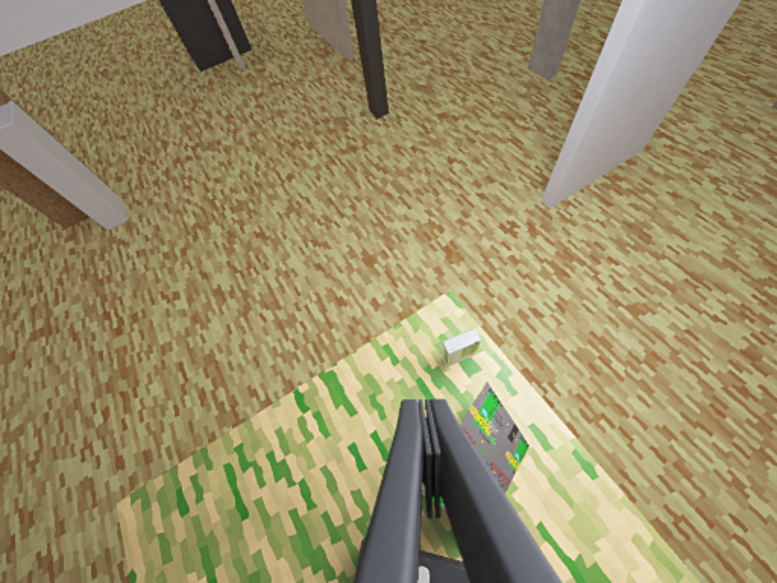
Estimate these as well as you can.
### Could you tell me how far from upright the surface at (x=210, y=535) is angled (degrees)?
90°

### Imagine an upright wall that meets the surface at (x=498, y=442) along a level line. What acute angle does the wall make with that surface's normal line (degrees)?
60°

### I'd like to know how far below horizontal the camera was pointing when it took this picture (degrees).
61°

